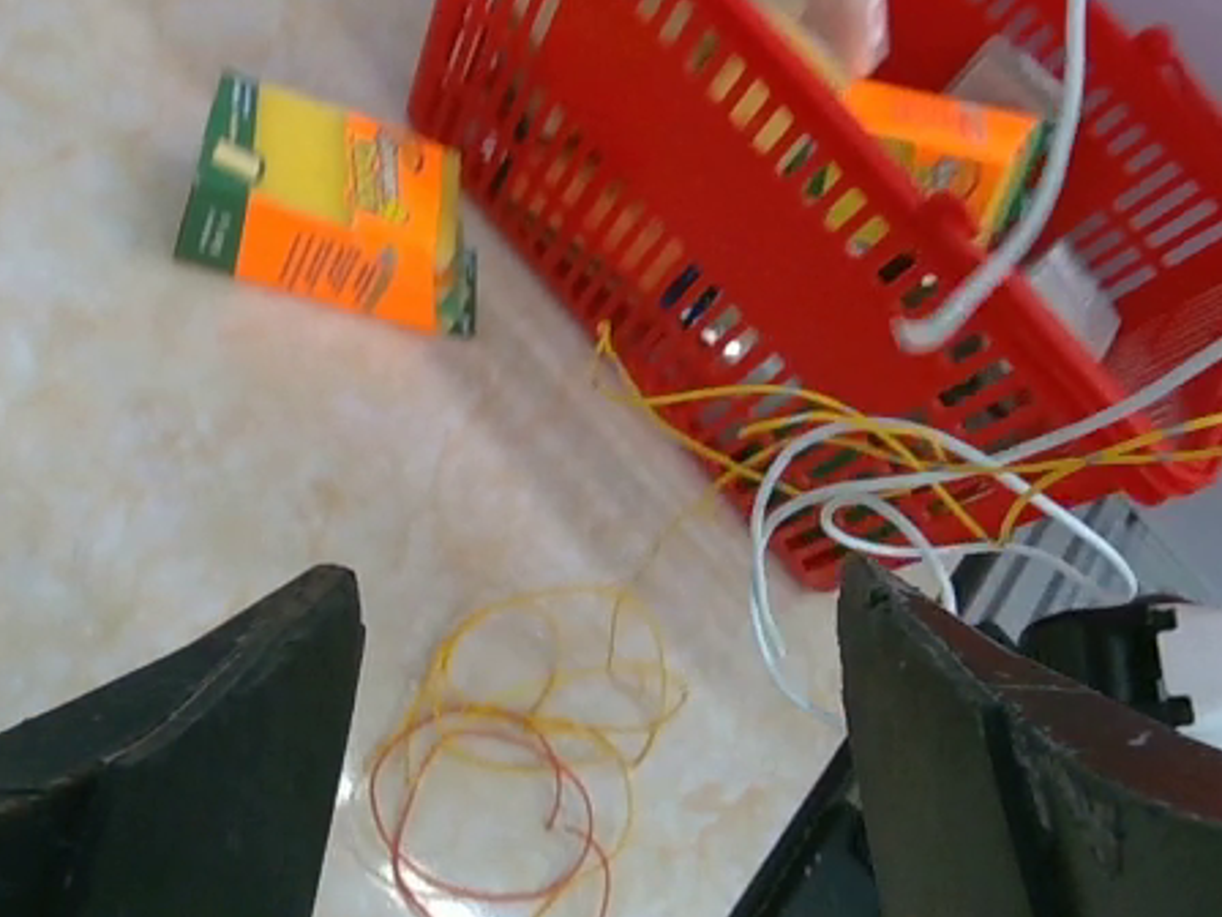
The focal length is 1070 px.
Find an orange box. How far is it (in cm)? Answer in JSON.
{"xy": [320, 203], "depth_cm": 50.2}
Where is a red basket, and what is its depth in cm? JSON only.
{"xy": [631, 115], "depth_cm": 52.2}
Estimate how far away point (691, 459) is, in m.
0.631
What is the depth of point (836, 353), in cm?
52.5
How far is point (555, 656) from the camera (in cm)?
52.8
